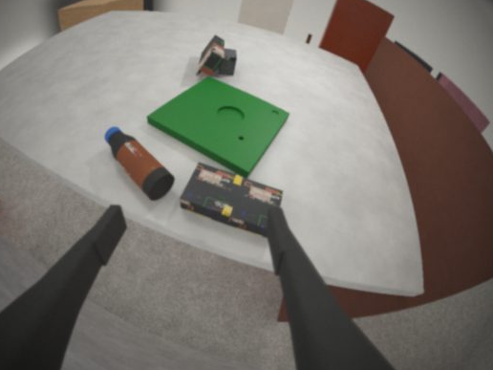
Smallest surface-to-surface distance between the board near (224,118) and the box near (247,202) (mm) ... 18
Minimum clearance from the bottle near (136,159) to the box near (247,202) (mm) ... 20
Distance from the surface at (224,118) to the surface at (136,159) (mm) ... 186
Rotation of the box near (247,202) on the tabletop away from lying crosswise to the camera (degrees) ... 14
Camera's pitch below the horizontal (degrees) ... 53
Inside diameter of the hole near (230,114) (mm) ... 51
